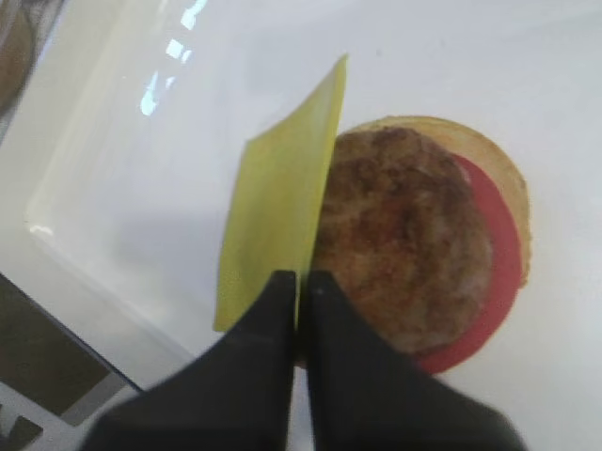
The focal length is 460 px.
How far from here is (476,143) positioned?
168 millimetres

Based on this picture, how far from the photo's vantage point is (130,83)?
0.24 m

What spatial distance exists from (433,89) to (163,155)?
13.3cm

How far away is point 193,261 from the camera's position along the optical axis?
0.23 m

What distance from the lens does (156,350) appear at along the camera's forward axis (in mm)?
222

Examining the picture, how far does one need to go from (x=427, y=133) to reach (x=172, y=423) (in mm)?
138

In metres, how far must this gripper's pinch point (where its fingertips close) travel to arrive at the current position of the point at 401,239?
0.05

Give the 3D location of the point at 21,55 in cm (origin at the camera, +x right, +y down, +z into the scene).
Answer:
(-14.9, -8.2, 24.4)

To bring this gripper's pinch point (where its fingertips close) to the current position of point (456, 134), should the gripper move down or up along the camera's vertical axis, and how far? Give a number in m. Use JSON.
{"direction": "up", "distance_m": 0.053}

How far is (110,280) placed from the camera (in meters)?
0.24

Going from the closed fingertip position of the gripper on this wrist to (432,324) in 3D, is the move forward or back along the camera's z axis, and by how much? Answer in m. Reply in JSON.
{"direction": "forward", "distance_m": 0.026}

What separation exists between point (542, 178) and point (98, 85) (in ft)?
0.72

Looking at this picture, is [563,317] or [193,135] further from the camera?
[193,135]

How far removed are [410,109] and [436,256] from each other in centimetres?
7.3

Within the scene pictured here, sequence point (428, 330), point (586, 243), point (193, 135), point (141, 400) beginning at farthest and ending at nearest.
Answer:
point (193, 135)
point (586, 243)
point (428, 330)
point (141, 400)

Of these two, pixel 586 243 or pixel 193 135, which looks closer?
pixel 586 243

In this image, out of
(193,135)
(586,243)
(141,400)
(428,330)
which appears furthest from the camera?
(193,135)

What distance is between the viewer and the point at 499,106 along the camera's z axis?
184 millimetres

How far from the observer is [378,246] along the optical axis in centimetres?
16.0

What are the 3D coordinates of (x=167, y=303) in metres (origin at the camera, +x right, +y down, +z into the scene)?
(-0.067, 0.046, 0.228)

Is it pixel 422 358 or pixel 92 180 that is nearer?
pixel 422 358

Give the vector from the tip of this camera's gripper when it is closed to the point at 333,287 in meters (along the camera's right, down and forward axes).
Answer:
(0.007, -0.008, -0.017)

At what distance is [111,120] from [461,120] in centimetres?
17.6

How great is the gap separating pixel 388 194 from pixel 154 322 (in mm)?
140

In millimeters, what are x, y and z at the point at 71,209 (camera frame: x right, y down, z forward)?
(-125, -1, 250)

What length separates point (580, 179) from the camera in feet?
0.57

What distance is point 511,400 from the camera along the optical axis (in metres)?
0.18
